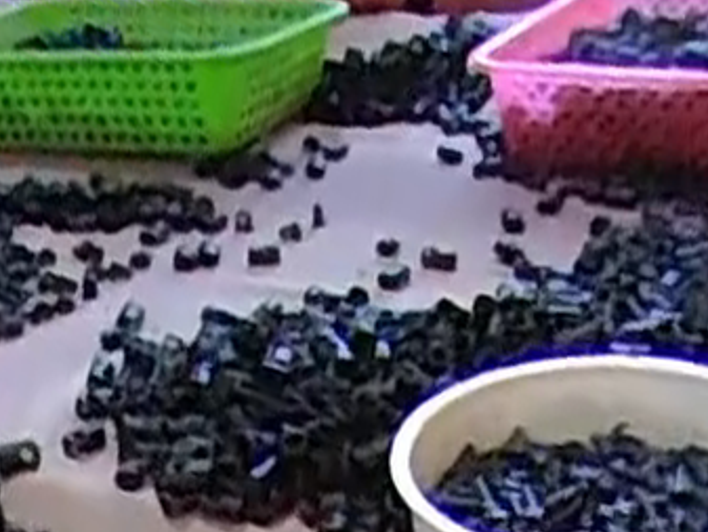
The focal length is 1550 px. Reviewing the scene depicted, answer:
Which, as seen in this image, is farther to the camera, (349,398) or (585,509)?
(349,398)

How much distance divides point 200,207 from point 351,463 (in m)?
0.397

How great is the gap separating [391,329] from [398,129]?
1.536 feet

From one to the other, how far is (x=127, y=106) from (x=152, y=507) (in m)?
0.486

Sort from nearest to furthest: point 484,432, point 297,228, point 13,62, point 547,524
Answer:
point 547,524 < point 484,432 < point 297,228 < point 13,62

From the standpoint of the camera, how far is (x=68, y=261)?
0.922 m

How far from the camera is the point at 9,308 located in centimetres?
85.5

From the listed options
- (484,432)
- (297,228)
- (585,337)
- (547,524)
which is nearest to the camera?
(547,524)

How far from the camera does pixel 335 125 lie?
1.156m

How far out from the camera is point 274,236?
3.146ft

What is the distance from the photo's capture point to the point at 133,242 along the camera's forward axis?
94.0 centimetres

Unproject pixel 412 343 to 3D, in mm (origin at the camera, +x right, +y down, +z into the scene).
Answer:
(27, 35, 706)

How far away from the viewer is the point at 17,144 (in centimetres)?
111.8

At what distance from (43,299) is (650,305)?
0.340 metres

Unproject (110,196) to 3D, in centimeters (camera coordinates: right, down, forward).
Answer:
(-15.8, -4.5, 99.5)

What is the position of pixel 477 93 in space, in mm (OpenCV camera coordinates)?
(92, -128, 1173)

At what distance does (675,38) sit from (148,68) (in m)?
0.351

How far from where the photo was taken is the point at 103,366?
76.4 centimetres

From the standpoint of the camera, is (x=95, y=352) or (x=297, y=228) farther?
(x=297, y=228)

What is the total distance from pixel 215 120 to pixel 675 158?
0.311 meters

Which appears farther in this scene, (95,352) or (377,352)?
(95,352)

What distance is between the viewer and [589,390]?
662 mm

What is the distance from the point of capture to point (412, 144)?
1111 millimetres
